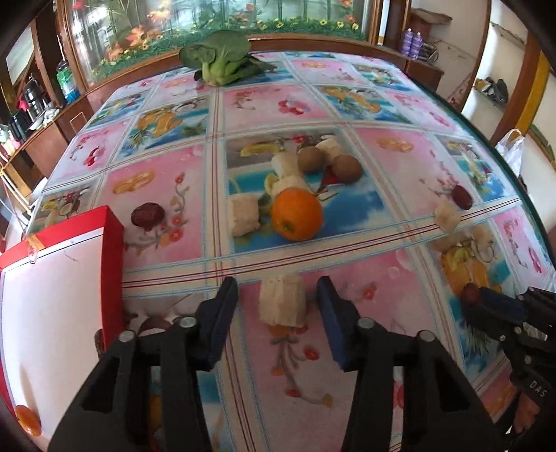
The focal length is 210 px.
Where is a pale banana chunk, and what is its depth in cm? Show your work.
Pixel: (283, 304)
Endpoints: (258, 300), (307, 300)
Size in the image = 307 - 258 = 49 px
Physical size ≈ 2.4 cm
Distance = focal length × physical size / size in the image = 210 × 2.4 / 49 = 10.3 cm
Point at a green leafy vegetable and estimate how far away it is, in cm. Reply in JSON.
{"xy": [219, 64], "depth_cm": 25.5}
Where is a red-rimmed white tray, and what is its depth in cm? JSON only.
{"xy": [112, 250], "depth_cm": 11.9}
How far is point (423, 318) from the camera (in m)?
0.108
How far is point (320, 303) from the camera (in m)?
0.110
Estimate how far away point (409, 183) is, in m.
0.171
